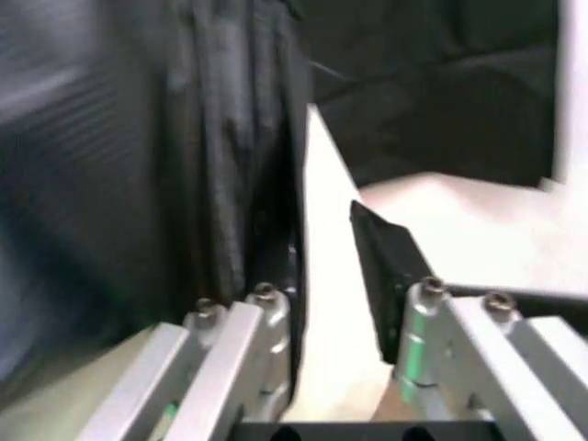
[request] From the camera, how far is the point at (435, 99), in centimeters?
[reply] About 37.3 centimeters.
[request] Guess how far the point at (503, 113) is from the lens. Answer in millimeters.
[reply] It's about 335 millimeters away.
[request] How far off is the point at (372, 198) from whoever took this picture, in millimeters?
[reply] 509 millimeters.
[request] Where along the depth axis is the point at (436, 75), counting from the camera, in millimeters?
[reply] The camera is 361 millimeters from the point at (436, 75).
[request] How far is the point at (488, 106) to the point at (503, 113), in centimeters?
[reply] 1.6 centimeters
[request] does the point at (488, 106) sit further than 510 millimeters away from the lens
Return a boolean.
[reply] false
